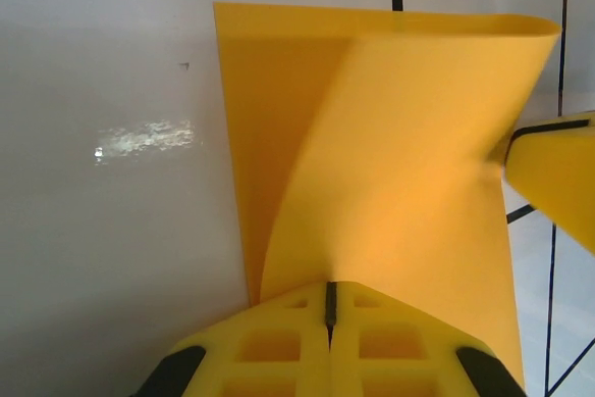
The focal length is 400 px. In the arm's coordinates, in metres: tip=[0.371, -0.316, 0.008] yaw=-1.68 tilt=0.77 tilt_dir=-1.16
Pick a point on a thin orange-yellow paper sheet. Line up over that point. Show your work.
Thin orange-yellow paper sheet: at (370, 116)
Where the gripper would land: (324, 298)
Error right in the picture ≈ 0.007 m
Error up in the picture ≈ 0.043 m
Picture right, in the arm's axes = (cos(yaw), sin(yaw)) = (cos(-1.68), sin(-1.68)) = (-0.109, -0.994)
Picture up, in the arm's axes = (-sin(yaw), cos(yaw)) = (0.994, -0.109)
Move = error right × picture right + error up × picture up = 0.007 × (-0.109, -0.994) + 0.043 × (0.994, -0.109) = (0.042, -0.012) m
Goal = tip + move = (0.371, -0.316) + (0.042, -0.012) = (0.413, -0.328) m
Distance to move = √(0.042² + (-0.012)²) = 0.044 m
Lined up before moving (within 0.02 m)? 0.044 ≥ 0.02, so no
